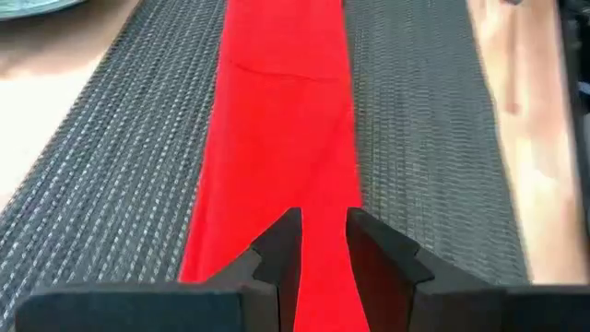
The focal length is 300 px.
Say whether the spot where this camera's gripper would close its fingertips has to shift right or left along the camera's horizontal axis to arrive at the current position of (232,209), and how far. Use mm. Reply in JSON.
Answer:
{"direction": "left", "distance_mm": 51}

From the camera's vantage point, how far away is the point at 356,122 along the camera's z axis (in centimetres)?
25.8

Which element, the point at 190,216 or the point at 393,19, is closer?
the point at 190,216

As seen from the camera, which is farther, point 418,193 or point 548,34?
point 548,34

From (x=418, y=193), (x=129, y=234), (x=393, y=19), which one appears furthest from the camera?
(x=393, y=19)

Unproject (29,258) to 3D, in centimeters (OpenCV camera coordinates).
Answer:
(-15.3, 5.1, 16.8)

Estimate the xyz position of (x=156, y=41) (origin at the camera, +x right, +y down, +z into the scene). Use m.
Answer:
(-0.123, -0.112, 0.258)

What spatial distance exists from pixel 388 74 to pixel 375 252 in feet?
0.844

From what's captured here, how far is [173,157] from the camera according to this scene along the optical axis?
0.213 meters

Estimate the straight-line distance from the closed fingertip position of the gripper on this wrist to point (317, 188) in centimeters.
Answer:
9.5

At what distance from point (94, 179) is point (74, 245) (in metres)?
0.044

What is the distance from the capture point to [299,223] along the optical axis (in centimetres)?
9.2

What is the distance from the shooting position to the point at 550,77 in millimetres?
354

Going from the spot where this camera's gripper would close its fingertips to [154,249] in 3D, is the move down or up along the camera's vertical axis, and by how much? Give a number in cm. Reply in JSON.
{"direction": "down", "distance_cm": 3.1}

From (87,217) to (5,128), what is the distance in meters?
0.088

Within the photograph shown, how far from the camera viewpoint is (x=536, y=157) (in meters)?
0.286

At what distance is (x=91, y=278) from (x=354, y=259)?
15.9 cm

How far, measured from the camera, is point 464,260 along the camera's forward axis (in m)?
0.220

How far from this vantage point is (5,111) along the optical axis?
20.4 cm

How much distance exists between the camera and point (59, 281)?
0.166m

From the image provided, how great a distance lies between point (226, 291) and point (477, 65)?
0.389 m

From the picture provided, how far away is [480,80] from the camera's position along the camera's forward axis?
32.2 cm

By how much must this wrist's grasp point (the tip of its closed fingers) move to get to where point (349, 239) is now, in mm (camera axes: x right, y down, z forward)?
(8, 5, -9)

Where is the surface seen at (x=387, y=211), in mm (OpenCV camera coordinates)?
(68, 32, 226)

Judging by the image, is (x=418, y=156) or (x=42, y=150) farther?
(x=418, y=156)

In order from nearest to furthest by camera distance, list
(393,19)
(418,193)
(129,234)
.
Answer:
(129,234) < (418,193) < (393,19)

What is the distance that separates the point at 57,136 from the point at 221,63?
0.415 ft
